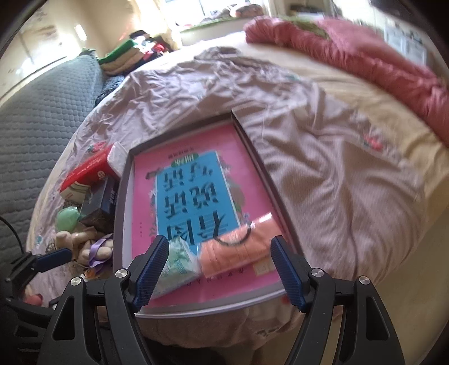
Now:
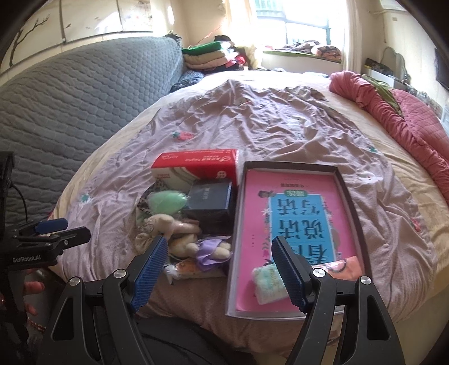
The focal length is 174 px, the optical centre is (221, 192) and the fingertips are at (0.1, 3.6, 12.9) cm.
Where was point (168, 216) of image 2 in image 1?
[63, 231]
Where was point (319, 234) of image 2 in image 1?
[212, 198]
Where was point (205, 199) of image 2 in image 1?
[89, 204]
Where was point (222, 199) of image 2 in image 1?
[98, 199]
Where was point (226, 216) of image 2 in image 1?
[107, 214]
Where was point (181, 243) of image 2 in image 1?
[81, 252]
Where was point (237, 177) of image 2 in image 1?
[116, 170]
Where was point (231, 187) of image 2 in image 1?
[106, 184]
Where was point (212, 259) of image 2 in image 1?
[97, 260]
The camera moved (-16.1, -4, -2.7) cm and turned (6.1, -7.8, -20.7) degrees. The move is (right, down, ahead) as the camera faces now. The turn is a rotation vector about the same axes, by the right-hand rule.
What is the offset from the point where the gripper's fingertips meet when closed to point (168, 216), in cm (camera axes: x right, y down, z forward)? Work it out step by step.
In image 1: (63, 231)
Lens distortion: too large to triangulate
Depth ≈ 24.4 cm
Right of the camera ≈ -7.7 cm
Down from the camera ≈ 3.5 cm
Offset = (right, down, depth) - fingertips = (-7.7, 3.5, 24.4) - (0.1, 3.6, 12.9) = (-7.8, -0.1, 11.5) cm
Between the fingers? no
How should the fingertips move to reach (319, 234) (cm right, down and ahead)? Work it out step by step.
In image 1: (212, 198)
Lens distortion: too large to triangulate
Depth ≈ 26.8 cm
Right of the camera ≈ 17.5 cm
Down from the camera ≈ 7.6 cm
Offset = (right, down, depth) - fingertips = (17.5, 7.6, 26.8) - (0.1, 3.6, 12.9) = (17.4, 4.0, 13.9) cm
Between the fingers? no
